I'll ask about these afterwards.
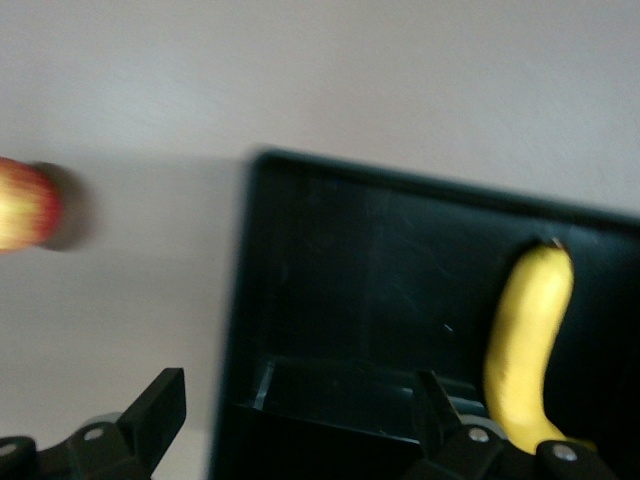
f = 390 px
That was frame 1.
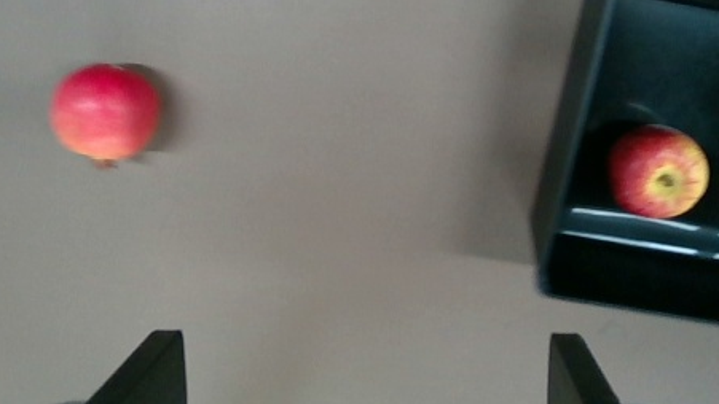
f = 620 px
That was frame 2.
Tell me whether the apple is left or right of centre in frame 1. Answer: left
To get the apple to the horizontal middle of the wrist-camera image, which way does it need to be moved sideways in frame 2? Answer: left
